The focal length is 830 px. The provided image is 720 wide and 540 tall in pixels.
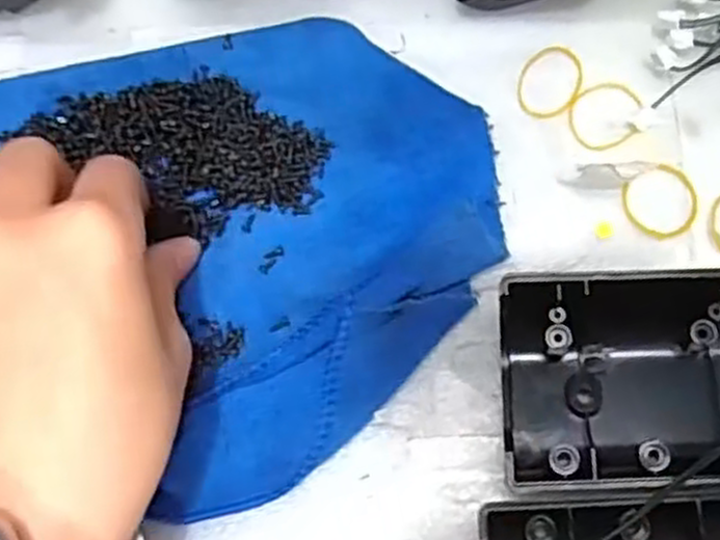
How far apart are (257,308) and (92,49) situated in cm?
13.3

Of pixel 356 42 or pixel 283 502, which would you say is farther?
pixel 356 42

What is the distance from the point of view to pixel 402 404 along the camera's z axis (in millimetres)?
297

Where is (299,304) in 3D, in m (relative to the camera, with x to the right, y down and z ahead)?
(-0.020, 0.012, 0.306)

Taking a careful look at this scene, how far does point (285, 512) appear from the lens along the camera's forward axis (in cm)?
29.4

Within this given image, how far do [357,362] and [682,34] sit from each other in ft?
0.596

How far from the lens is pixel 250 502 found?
0.957 feet

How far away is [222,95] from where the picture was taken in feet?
1.093

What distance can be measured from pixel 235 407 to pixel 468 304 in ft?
0.292

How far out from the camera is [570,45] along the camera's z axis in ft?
1.064

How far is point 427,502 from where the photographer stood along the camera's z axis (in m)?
0.286

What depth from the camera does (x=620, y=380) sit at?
0.286m

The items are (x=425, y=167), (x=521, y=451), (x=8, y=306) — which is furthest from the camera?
(x=425, y=167)

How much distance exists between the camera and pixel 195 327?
0.312 metres

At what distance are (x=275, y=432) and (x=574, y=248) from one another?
0.413 feet

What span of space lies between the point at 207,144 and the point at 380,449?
13.2 cm

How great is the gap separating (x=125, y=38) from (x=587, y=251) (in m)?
0.207

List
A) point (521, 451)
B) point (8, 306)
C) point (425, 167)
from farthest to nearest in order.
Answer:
point (425, 167) > point (521, 451) > point (8, 306)

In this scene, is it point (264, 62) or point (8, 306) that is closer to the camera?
point (8, 306)

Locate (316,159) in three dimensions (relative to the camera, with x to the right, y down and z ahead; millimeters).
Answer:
(-16, -43, 322)

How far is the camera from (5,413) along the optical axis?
227mm

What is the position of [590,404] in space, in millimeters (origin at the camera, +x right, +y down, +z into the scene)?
(80, 47, 282)

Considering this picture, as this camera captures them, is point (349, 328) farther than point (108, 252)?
Yes
